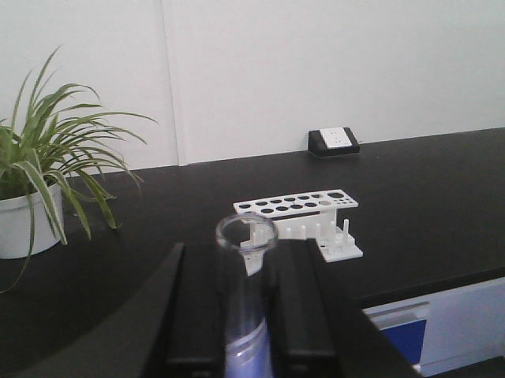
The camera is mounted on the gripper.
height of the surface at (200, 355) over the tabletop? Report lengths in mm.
348mm

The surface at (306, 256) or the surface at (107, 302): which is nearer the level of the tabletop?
the surface at (107, 302)

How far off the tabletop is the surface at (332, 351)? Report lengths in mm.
351mm

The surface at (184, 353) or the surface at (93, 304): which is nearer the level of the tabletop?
the surface at (93, 304)

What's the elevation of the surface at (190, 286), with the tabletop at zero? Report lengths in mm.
348mm

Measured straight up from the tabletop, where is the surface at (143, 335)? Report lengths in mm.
354mm

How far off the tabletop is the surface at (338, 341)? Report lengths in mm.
350mm

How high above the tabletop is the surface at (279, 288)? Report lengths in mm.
350mm

